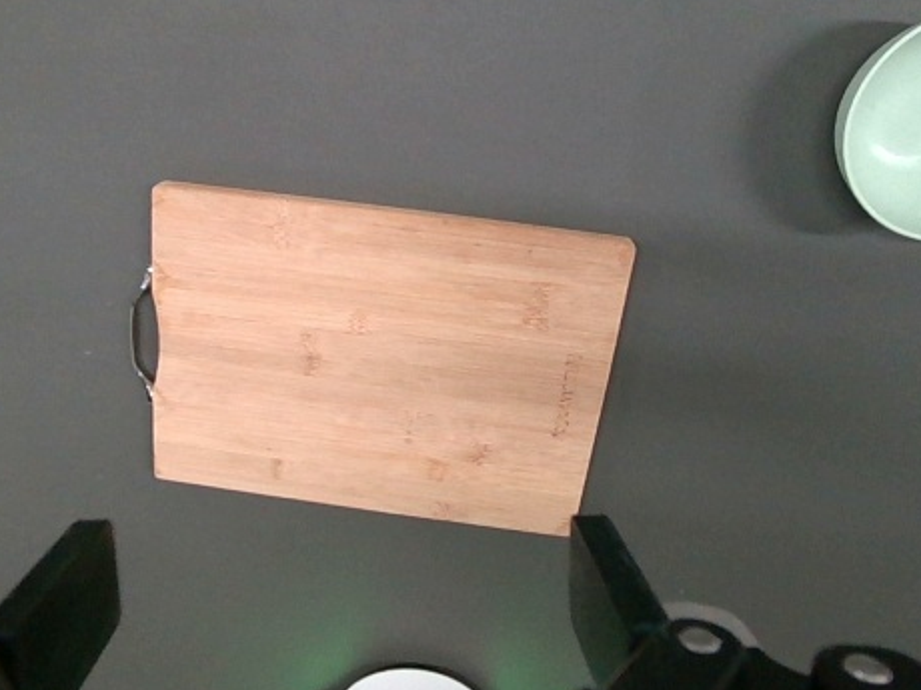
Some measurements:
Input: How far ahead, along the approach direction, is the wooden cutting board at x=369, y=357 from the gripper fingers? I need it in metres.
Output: 0.391 m
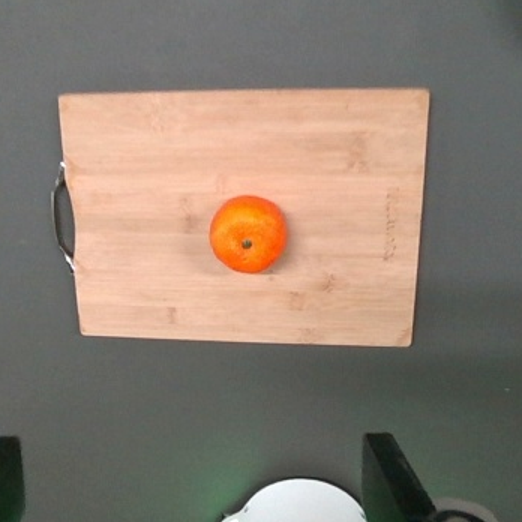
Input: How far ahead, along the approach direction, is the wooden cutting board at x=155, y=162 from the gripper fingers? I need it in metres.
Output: 0.382 m
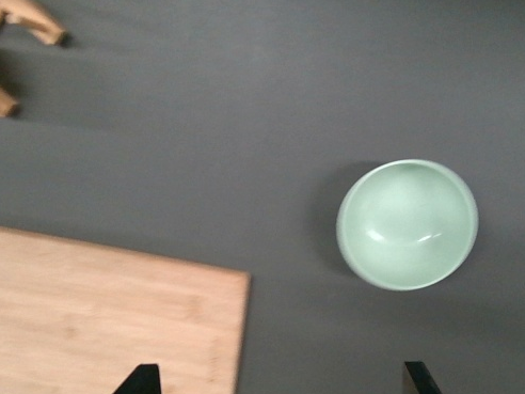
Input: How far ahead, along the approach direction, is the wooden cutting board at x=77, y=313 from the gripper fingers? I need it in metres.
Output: 0.338 m
